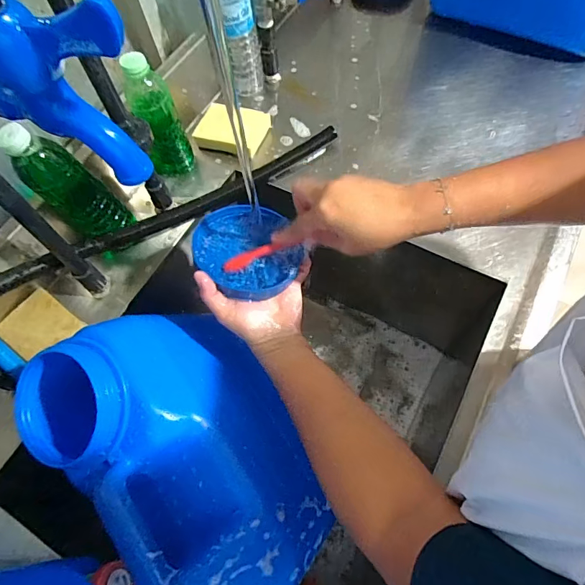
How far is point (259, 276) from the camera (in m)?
0.455
